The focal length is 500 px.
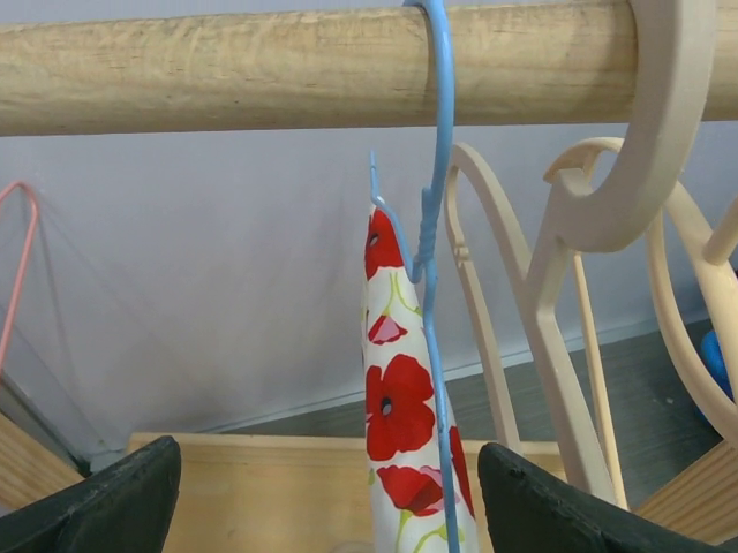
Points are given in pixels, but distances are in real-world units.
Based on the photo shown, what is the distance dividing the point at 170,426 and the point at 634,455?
608 mm

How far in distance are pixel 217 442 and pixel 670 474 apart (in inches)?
20.55

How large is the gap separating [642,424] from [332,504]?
0.380m

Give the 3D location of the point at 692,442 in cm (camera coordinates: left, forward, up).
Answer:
(-37.5, 60.0, -19.4)

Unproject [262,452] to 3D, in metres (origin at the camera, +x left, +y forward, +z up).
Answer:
(0.127, 0.580, -0.208)

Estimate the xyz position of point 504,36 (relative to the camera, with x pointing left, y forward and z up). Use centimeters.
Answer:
(-3.7, 13.8, 6.5)

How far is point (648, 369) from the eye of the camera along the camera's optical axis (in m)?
0.653

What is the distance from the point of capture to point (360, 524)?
0.524m

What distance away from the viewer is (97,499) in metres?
0.078

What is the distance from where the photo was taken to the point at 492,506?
0.341 ft

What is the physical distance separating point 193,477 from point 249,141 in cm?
38.6

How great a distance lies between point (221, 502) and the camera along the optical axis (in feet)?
1.786

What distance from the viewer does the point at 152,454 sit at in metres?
0.098

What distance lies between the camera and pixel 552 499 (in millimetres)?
83

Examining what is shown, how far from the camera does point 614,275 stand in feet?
2.348

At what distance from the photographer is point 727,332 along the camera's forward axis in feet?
0.481

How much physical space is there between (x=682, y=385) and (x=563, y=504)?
26.45 inches

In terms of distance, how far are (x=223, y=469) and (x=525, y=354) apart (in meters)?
0.407
